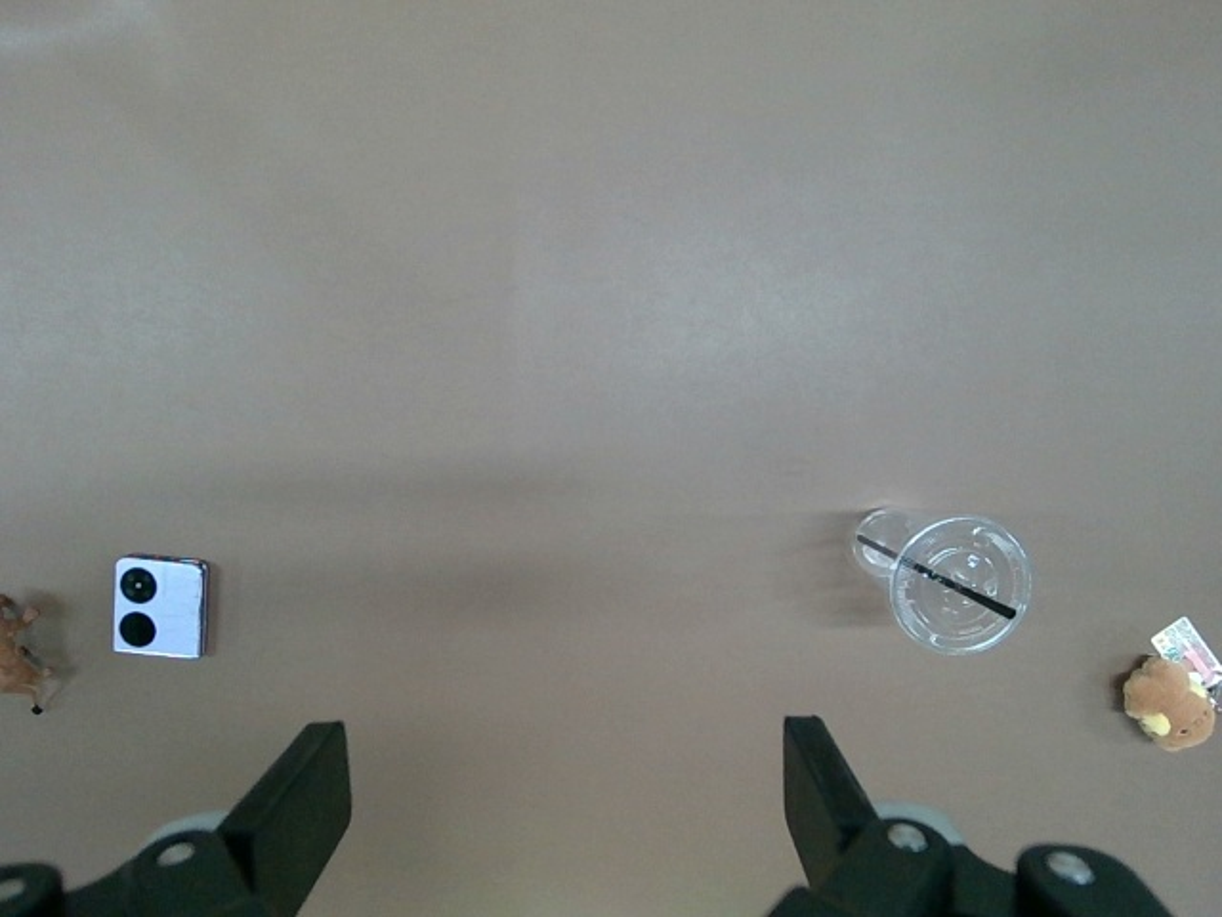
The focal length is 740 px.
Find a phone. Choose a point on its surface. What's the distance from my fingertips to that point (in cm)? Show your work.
Where the fingertips would meet: at (566, 730), depth ≈ 16.4 cm
Phone: at (163, 604), depth ≈ 64.3 cm
Forward = object depth - fingertip depth = 64.3 - 16.4 = 47.9 cm
Right of the fingertips ≈ -38.6 cm
Down from the fingertips ≈ 6.6 cm
Total distance = √(forward² + right² + down²) = √(47.9² + (-38.6)² + 6.6²) = 61.9 cm
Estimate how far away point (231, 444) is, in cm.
64.5
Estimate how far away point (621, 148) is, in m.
0.615
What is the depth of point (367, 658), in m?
0.668
